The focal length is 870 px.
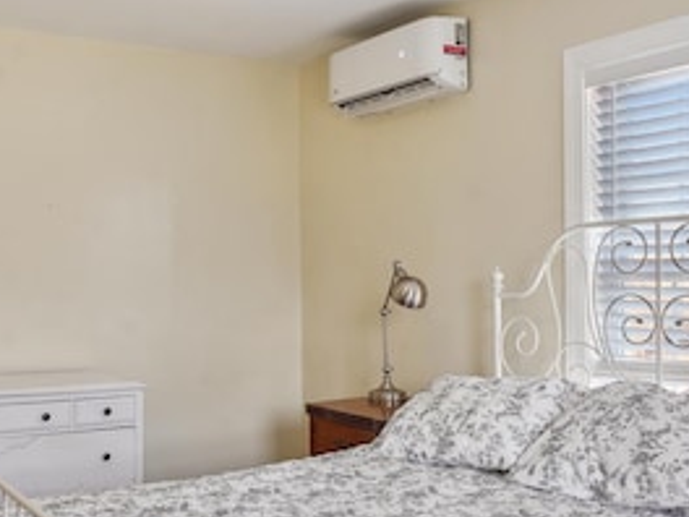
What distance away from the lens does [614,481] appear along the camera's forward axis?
2.19 meters

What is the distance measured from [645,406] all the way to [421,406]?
765 millimetres

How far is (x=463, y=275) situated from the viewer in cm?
345

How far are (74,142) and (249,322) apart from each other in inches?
47.2

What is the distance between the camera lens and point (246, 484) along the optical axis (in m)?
2.39

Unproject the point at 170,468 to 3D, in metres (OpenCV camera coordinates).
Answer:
(-0.83, 0.99, 4.04)

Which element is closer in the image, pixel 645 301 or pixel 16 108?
pixel 645 301

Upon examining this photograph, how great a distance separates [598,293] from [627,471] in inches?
35.4

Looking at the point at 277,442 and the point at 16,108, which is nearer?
the point at 16,108

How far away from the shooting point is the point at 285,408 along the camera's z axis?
438cm

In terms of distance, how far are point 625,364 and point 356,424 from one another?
3.35 feet

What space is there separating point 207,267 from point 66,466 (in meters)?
1.29

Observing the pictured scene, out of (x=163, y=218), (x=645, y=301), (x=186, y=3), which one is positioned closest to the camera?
(x=645, y=301)

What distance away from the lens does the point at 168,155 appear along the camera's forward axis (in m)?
4.06

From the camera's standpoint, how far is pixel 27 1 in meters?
3.33

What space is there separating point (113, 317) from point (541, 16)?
2204 millimetres

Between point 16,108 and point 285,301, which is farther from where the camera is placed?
point 285,301

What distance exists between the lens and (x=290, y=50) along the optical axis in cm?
415

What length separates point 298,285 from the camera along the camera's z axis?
4.43 meters

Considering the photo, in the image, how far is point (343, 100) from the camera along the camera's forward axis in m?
3.76

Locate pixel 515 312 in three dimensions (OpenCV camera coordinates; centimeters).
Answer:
(62, 20, 321)

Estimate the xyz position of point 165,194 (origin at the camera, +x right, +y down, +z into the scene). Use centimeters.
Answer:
(-85, -30, 405)

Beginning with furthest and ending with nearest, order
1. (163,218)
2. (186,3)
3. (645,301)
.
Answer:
(163,218) > (186,3) > (645,301)
